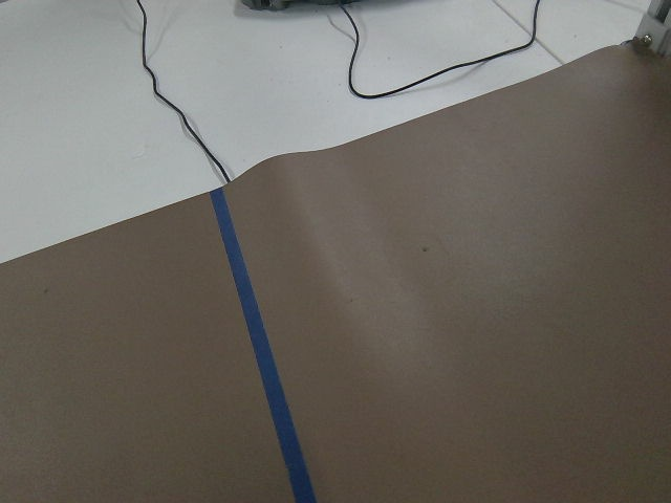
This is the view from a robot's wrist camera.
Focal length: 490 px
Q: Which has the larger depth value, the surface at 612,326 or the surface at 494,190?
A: The surface at 494,190.
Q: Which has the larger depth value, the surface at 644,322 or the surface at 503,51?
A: The surface at 503,51.
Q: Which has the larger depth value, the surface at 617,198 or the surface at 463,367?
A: The surface at 617,198.
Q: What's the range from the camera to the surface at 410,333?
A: 29.0 cm.
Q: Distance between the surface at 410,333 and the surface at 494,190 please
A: 12.4 cm.
